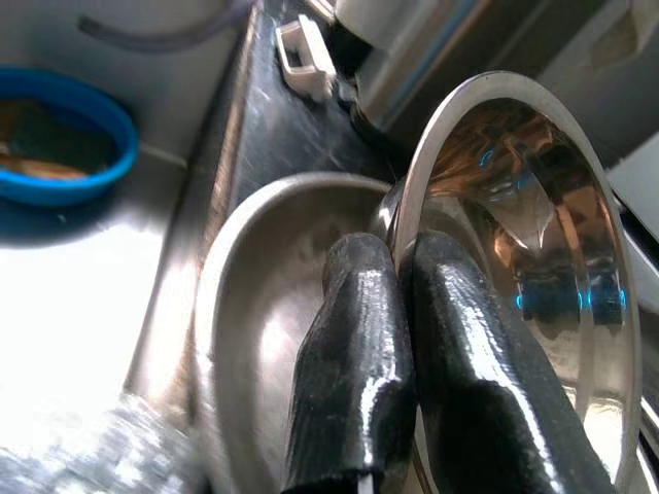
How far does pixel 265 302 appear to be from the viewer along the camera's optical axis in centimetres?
14.3

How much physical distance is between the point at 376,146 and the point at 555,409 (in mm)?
249

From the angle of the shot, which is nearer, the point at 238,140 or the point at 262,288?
the point at 262,288

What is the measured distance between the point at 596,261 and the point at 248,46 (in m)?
0.263

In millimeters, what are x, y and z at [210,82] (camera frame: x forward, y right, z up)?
(437, -127, 174)

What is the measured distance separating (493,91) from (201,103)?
0.395 m

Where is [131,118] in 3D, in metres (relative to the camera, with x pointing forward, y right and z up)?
(0.457, -0.223, 0.141)

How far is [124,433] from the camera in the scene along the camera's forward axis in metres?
0.083

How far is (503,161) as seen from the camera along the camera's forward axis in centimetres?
16.3

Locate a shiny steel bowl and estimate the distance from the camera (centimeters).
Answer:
(520, 247), 18.4 centimeters

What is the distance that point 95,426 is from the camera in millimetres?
81

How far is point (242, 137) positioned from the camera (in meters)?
0.218

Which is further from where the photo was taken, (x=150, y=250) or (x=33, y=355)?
(x=150, y=250)

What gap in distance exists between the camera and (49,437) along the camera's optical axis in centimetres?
7.7

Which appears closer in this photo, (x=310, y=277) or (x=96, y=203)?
(x=310, y=277)

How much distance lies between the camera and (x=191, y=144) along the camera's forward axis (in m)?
0.480

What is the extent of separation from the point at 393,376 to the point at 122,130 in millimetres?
466

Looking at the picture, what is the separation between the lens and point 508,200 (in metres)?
0.176
